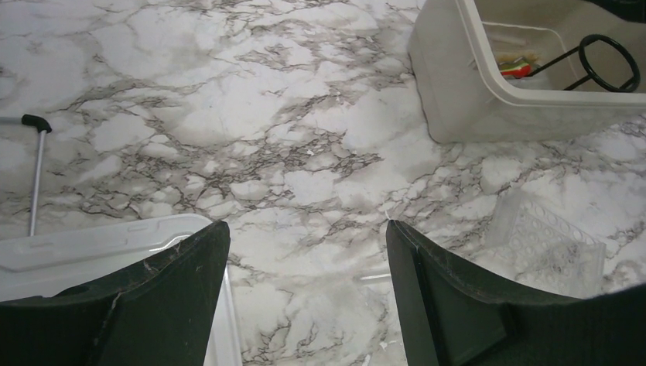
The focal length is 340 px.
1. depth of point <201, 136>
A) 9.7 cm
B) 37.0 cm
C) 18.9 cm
B
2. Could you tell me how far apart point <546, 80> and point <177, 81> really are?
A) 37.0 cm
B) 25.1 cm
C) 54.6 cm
C
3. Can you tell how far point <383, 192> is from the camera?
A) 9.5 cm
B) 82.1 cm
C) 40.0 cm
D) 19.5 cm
C
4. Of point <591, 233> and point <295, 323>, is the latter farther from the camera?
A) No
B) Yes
A
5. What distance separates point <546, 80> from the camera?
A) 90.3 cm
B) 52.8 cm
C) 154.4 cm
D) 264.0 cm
B
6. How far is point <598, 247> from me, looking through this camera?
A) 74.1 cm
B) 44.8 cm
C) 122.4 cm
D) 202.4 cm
B
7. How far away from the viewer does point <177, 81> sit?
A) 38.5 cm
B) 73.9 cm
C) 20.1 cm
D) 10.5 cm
A
